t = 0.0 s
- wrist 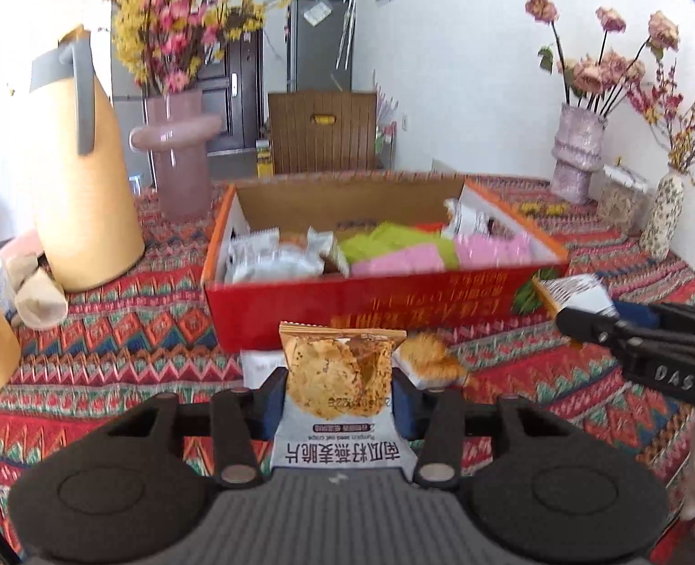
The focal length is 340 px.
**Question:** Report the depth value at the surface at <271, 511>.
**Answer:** Around 0.047 m.

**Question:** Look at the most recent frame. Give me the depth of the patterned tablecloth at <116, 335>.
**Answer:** Around 0.263 m.

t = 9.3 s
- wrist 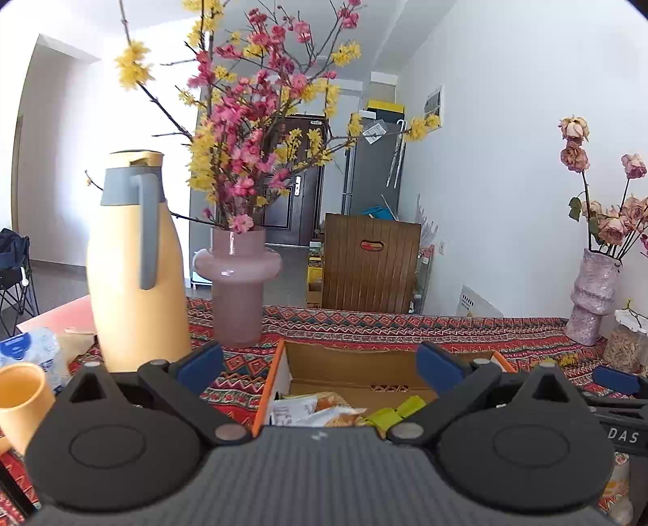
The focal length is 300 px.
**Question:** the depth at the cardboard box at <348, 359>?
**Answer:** Around 0.408 m.

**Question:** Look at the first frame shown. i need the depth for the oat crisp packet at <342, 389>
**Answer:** Around 0.127 m.

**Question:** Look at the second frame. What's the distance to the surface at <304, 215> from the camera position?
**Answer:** Around 4.797 m.

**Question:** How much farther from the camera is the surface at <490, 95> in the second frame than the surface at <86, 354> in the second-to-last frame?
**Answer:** 0.997 m.

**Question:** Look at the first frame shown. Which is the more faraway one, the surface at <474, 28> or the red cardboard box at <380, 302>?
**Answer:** The surface at <474, 28>.

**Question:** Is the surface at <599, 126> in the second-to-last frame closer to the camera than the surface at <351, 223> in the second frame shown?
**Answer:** Yep.

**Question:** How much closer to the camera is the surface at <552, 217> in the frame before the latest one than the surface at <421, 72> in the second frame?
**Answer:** 1.708 m.

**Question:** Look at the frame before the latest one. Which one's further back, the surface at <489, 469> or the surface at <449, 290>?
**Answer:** The surface at <449, 290>.

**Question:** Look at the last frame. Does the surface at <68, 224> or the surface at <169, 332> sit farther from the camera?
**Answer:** The surface at <68, 224>.

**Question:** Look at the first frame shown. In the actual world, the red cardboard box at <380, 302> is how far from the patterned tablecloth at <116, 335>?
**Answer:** Around 0.244 m.

